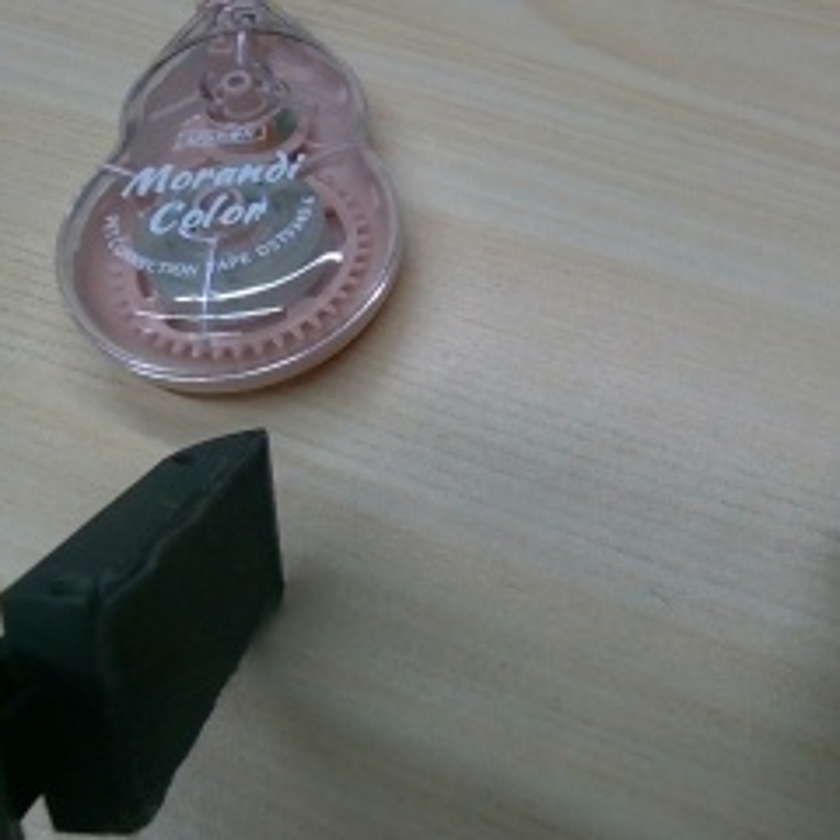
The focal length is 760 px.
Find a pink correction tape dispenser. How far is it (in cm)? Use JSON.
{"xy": [236, 218], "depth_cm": 11.0}
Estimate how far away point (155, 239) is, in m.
0.109
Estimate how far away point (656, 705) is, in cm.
9.5
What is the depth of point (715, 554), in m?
0.104
